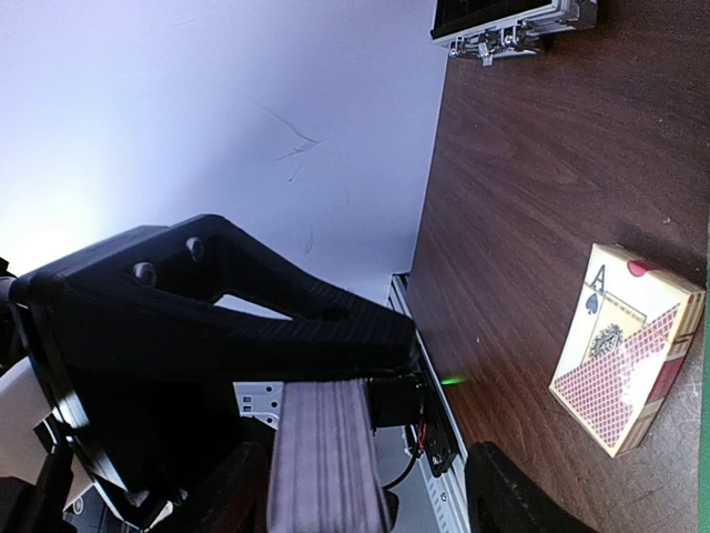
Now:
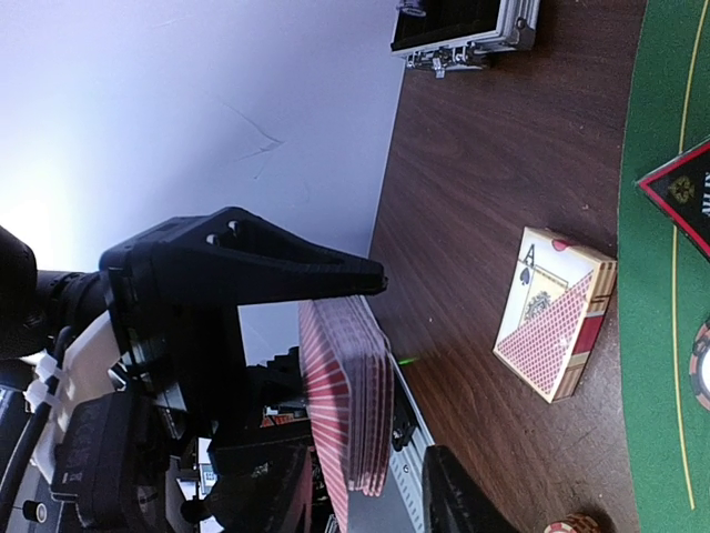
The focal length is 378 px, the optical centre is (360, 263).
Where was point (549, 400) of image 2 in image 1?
[612, 454]
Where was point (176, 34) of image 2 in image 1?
[200, 31]
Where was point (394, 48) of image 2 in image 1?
[434, 35]
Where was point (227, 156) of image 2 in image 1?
[260, 157]
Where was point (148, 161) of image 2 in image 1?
[176, 164]
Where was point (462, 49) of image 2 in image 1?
[511, 30]
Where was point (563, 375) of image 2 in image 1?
[631, 427]
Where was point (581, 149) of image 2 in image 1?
[661, 148]
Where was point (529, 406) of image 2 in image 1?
[586, 452]
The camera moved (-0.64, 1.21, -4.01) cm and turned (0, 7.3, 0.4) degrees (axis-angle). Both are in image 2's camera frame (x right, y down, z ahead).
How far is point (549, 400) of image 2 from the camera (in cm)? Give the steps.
Same point in image 1: (612, 454)
Lens distortion: too large to triangulate
Depth: about 19.6 cm
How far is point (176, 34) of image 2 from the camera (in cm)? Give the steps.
Same point in image 1: (200, 31)
Lens distortion: too large to triangulate
Depth: about 38.8 cm
